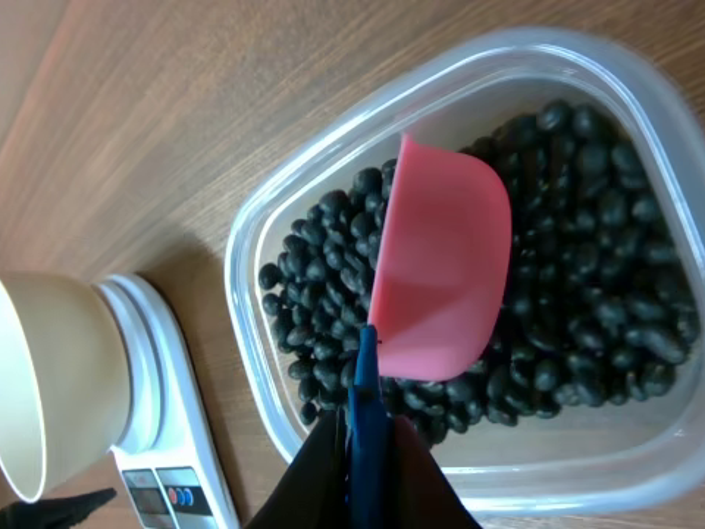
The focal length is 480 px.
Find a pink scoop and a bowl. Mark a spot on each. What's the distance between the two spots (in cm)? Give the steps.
Pink scoop: pixel (441, 271), depth ≈ 13.4 cm
Bowl: pixel (604, 460), depth ≈ 11.1 cm
Difference in the image plane ≈ 5.6 cm
Depth difference = 13.4 − 11.1 = 2.3 cm
Straight-line distance = √(difference in the image plane² + depth difference²) = √(5.6² + 2.3²) = 6.1 cm
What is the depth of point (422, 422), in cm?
16.4
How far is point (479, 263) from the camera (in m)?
0.14
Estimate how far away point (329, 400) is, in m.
0.17
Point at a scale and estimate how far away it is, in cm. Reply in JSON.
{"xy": [163, 448], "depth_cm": 35.8}
